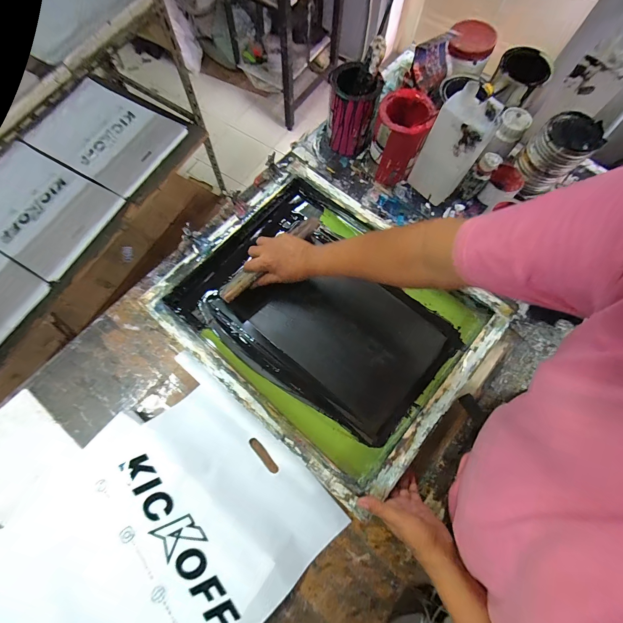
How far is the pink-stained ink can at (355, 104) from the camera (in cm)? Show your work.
Edge pixels: (360, 61), (339, 155)
True size ≈ 21.7 cm
Size in pixels = √((360 - 339)² + (155 - 61)²) = 96 px
Focal length ≈ 300 px
Distance = focal length · true size / size in pixels = 300 · 21.7 / 96 = 67.8 cm
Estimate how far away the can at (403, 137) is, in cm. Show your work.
Edge pixels: (419, 91), (375, 181)
True size ≈ 21.5 cm
Size in pixels = √((419 - 375)² + (181 - 91)²) = 100 px
Distance = focal length · true size / size in pixels = 300 · 21.5 / 100 = 64.5 cm
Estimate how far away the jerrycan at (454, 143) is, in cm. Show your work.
Edge pixels: (480, 81), (409, 185)
True size ≈ 24.8 cm
Size in pixels = √((480 - 409)² + (185 - 81)²) = 126 px
Distance = focal length · true size / size in pixels = 300 · 24.8 / 126 = 59.0 cm
